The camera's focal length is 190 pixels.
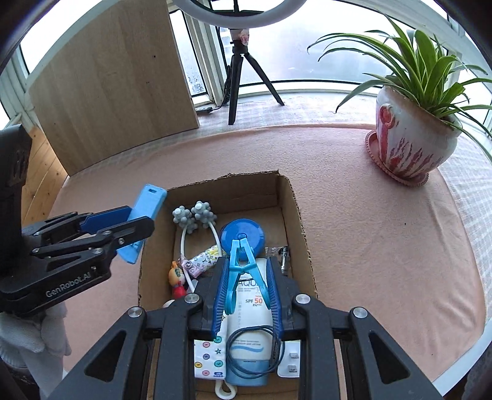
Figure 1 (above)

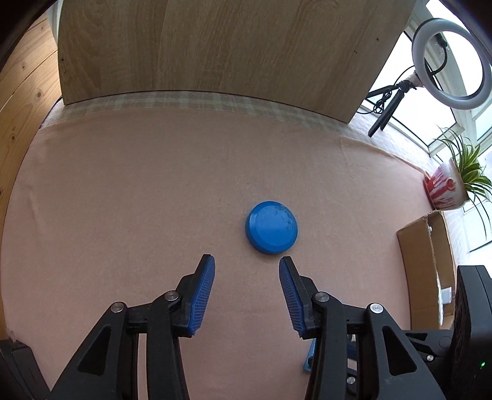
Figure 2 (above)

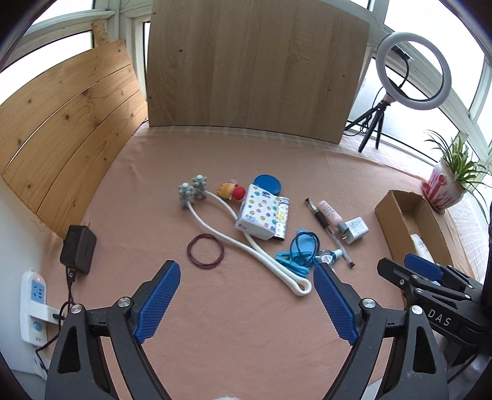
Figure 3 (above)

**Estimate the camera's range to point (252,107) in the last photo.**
About 43.3 cm.

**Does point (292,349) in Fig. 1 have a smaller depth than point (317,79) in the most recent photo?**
Yes.

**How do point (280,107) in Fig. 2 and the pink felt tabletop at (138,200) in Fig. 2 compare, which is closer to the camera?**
The pink felt tabletop at (138,200) in Fig. 2.

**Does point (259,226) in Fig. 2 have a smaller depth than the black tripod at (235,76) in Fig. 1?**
Yes.

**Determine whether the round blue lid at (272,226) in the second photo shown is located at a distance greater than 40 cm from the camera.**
No.

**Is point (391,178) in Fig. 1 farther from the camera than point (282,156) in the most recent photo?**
No.

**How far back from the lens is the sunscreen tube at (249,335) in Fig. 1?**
About 15.4 cm.

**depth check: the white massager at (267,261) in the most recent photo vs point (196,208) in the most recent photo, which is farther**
Point (196,208) in the most recent photo.

